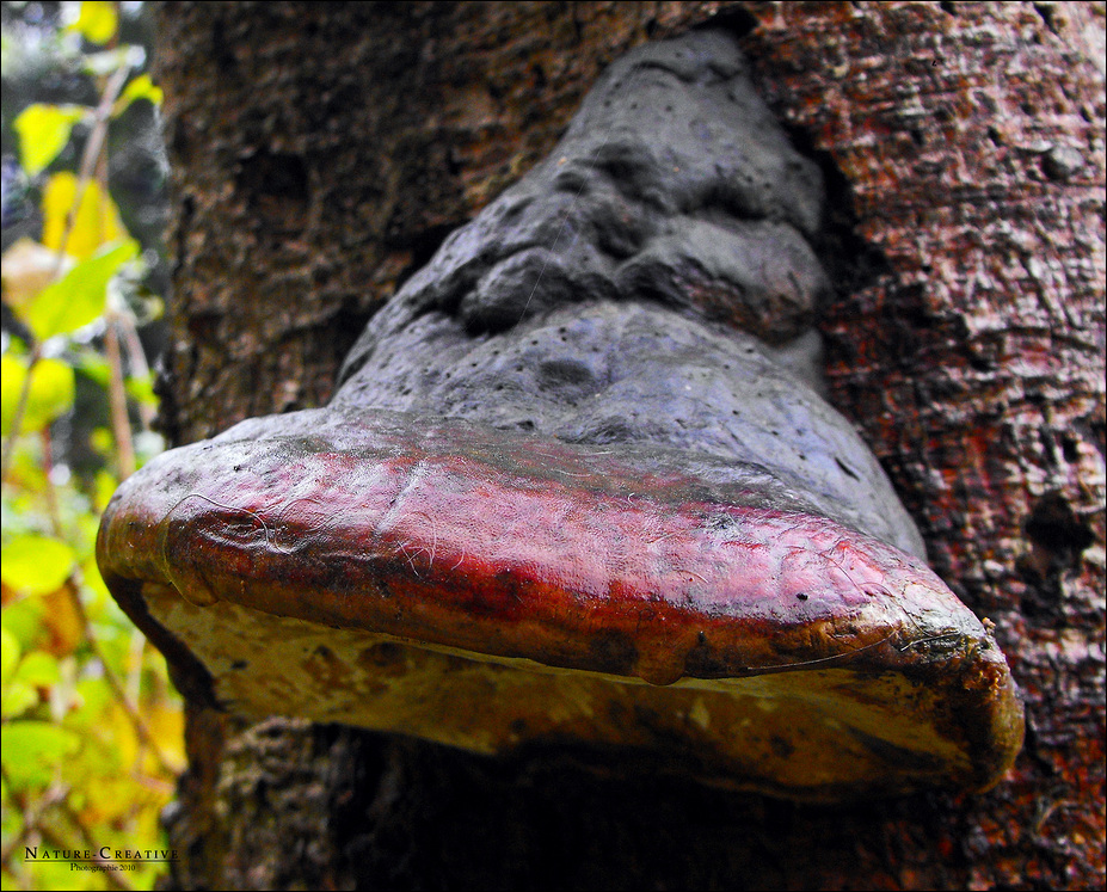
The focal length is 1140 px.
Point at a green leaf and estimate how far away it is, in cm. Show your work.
Pixel: (78, 293)
Edges: (35, 332), (136, 241)
Span in pixels = sqrt((136 - 35)^2 + (332 - 241)^2) = 136 px
True span: about 4.7 cm
Distance from the camera = focal length * true span / span in pixels = 1140 * 4.7 / 136 = 39.4 cm
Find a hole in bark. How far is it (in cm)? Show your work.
Pixel: (1055, 536)
Edges: (1052, 573), (1057, 493)
Span in pixels = sqrt((1057 - 1052)^2 + (573 - 493)^2) = 80 px
True span: about 2.2 cm
Distance from the camera = focal length * true span / span in pixels = 1140 * 2.2 / 80 = 31.4 cm
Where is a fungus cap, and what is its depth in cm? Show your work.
Pixel: (555, 601)
Edges: (104, 522), (1014, 687)
Span in pixels = sqrt((1014 - 104)^2 + (687 - 522)^2) = 925 px
True span: about 18.2 cm
Distance from the camera = focal length * true span / span in pixels = 1140 * 18.2 / 925 = 22.4 cm
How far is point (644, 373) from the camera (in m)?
0.275
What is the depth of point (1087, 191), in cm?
34.5
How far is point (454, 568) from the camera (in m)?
0.212
